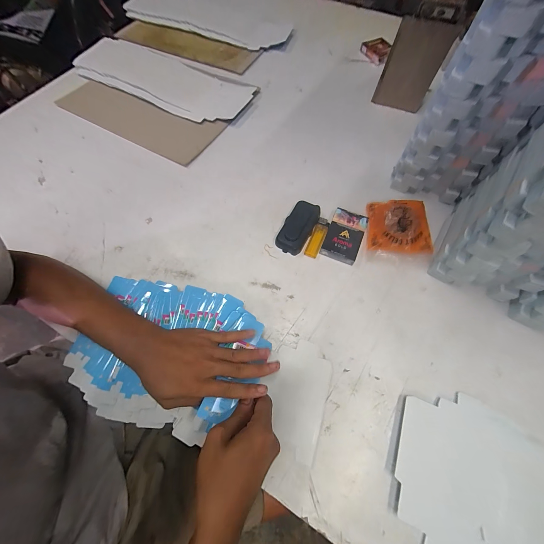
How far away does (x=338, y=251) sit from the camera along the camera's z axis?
0.408m

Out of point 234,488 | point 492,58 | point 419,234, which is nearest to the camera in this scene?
point 234,488

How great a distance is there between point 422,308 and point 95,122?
0.821m

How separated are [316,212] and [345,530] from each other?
17.49 inches

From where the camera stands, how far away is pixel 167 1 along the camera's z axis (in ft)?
2.448

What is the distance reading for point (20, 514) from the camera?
0.716 ft

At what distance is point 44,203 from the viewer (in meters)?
0.464

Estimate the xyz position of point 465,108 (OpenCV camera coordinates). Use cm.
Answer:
(26.5, -22.4, 32.1)

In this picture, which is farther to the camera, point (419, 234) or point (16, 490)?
point (419, 234)

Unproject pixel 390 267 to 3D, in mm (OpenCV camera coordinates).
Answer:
(202, -8, 398)

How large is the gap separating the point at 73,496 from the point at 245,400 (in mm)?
268

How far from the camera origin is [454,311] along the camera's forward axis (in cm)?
37.9

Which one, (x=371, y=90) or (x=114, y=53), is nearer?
(x=371, y=90)

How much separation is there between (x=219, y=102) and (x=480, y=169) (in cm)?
55.0

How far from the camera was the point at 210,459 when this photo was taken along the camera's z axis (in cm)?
23.5

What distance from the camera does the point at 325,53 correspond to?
2.137 ft

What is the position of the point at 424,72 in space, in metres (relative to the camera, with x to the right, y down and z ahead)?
(0.316, -0.414, 0.484)

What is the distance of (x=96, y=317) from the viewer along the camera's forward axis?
30.6cm

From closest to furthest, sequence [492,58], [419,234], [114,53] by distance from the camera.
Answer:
1. [492,58]
2. [419,234]
3. [114,53]

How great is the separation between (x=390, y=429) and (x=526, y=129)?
0.447m

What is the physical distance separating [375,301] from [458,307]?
13.6 centimetres

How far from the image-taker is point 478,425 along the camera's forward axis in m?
0.308

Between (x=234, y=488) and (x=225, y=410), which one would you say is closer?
(x=234, y=488)
